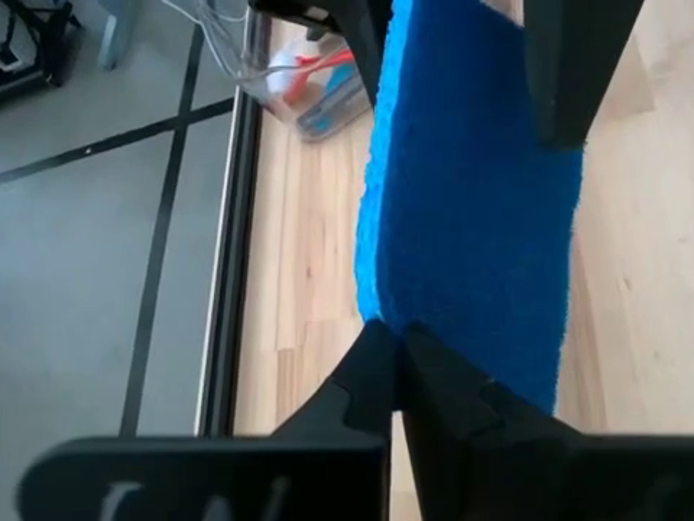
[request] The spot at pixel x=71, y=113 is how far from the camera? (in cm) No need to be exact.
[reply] 236
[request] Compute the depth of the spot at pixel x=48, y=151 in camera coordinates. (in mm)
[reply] 2326
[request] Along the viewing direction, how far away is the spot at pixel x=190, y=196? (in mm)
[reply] 1776
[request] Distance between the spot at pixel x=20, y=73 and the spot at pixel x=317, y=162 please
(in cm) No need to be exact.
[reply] 275
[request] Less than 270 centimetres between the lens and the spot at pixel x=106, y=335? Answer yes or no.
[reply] Yes
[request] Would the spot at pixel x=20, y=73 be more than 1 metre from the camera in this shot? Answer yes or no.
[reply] Yes
